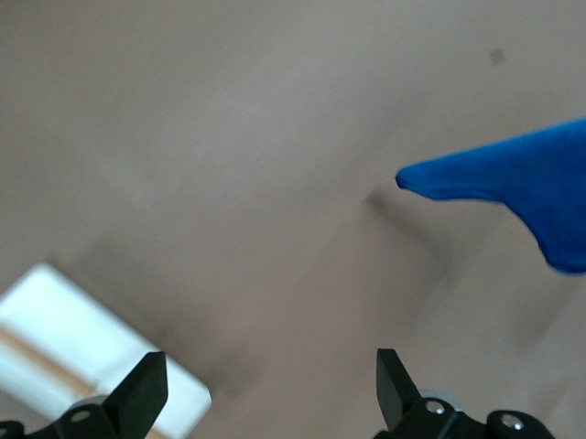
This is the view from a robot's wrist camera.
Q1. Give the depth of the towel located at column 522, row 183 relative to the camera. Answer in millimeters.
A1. The camera is 347 mm from the towel located at column 522, row 183.

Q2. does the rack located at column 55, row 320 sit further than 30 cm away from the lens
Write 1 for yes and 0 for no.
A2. 1

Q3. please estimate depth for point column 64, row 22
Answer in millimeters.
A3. It's roughly 382 mm from the lens.

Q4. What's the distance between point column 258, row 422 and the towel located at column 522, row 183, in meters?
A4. Roughly 0.41 m.

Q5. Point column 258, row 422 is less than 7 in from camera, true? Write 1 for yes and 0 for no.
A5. 0

